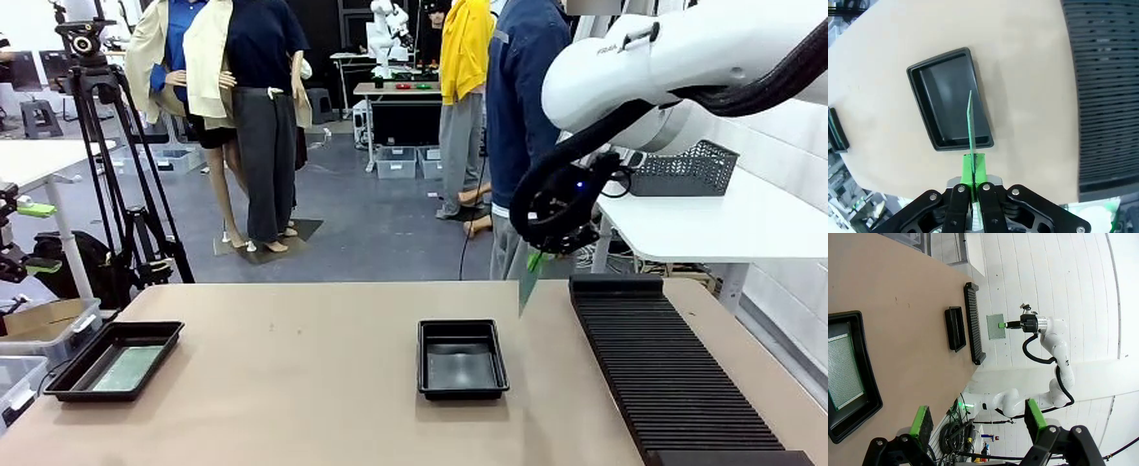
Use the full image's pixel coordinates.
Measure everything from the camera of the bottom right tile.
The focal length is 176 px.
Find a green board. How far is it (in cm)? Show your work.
Location: (995, 326)
Opposite edges: (994, 314), (997, 338)
Apparent span = √((997 - 994)² + (338 - 314)²) = 24 px
Real span ≈ 11.3 cm
Distance = focal length × real span / apparent span = 176 × 11.3 / 24 = 82.9 cm
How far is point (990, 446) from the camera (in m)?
2.504
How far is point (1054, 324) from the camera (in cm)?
80.1
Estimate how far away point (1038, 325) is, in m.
0.788
